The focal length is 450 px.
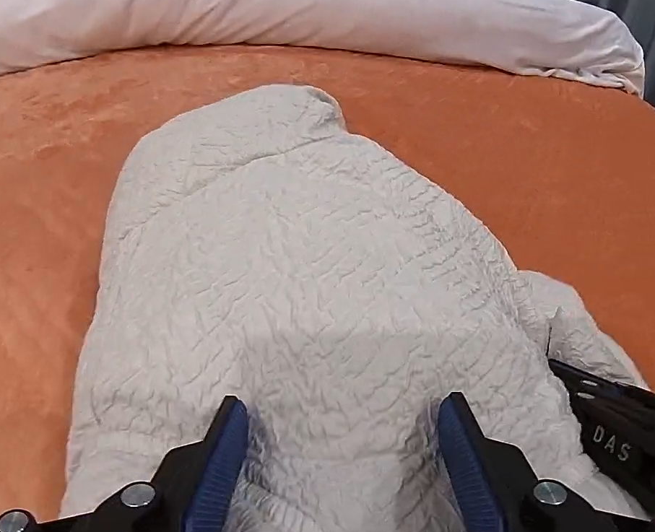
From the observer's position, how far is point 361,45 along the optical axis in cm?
67.6

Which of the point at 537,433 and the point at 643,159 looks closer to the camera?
the point at 537,433

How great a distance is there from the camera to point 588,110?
0.668 m

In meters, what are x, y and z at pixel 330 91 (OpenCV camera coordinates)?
(0.003, -0.225, 0.544)

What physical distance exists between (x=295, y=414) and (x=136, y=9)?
728 mm

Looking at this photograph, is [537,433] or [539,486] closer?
[539,486]

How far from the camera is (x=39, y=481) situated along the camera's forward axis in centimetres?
17.6

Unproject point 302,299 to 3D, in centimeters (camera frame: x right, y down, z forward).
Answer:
(-0.8, 1.1, 14.6)

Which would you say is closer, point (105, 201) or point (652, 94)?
point (105, 201)

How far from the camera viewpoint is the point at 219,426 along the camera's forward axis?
3.98 inches

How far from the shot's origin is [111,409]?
0.127 metres

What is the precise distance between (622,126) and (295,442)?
0.814 meters

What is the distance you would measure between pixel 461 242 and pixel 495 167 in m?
0.313

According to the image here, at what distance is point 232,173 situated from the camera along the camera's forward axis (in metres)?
0.192

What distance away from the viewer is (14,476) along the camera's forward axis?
0.174 meters

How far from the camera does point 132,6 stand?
1.935 ft

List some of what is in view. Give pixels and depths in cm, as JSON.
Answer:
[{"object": "white crinkled jacket", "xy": [292, 284], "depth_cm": 15.0}, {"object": "pale pink duvet", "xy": [270, 2], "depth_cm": 61.6}]

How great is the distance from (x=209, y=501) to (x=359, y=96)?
21.12 inches
